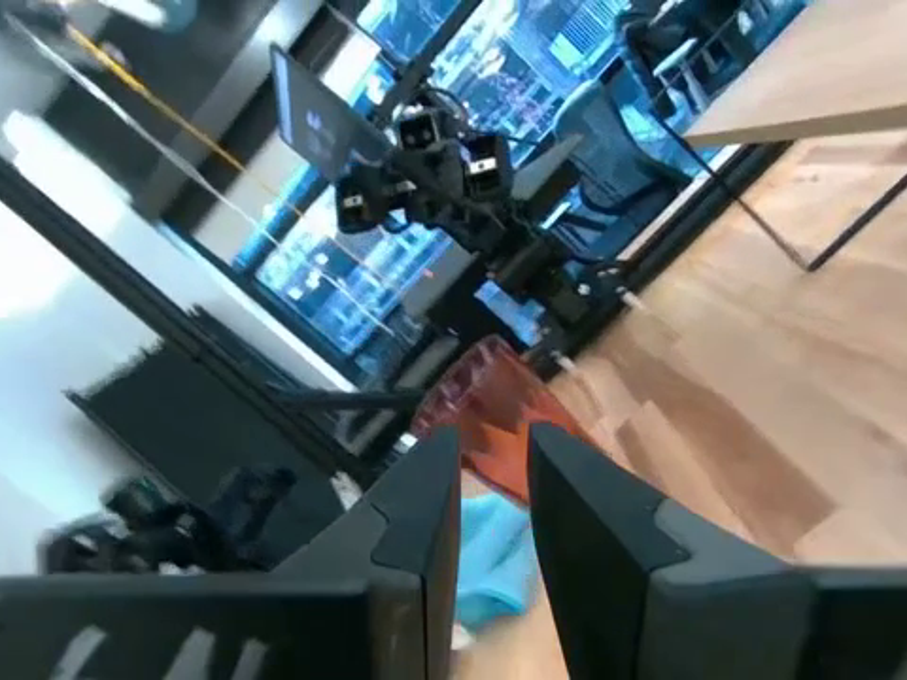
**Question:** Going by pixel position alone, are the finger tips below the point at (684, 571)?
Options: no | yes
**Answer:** no

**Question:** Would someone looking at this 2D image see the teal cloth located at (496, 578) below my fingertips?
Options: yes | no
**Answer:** yes

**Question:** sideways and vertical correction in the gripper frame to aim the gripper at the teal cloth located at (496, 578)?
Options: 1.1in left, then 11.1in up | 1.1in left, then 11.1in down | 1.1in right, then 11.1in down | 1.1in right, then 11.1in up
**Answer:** 1.1in right, then 11.1in down

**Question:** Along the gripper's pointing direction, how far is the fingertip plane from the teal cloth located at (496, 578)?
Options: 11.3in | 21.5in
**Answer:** 11.3in

